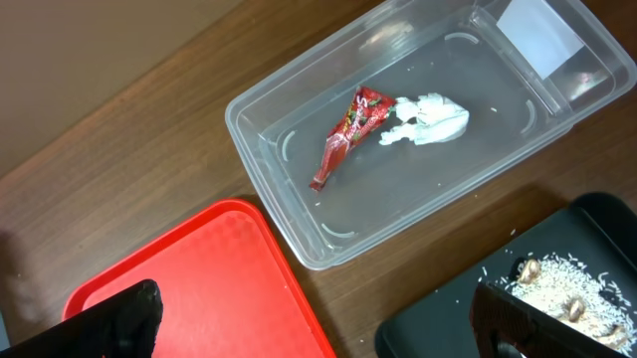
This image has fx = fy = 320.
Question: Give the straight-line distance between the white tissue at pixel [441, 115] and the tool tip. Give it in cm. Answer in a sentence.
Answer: Distance from the claw tips to the white tissue at pixel [441, 115] is estimated at 30.2 cm.

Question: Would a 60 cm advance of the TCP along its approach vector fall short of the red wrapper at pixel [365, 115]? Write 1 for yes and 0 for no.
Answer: 0

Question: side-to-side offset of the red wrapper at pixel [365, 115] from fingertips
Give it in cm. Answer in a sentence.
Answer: The left/right displacement of the red wrapper at pixel [365, 115] relative to the tool tip is 5.6 cm to the right.

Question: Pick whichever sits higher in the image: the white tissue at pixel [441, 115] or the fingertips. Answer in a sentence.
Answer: The white tissue at pixel [441, 115] is higher in the image.

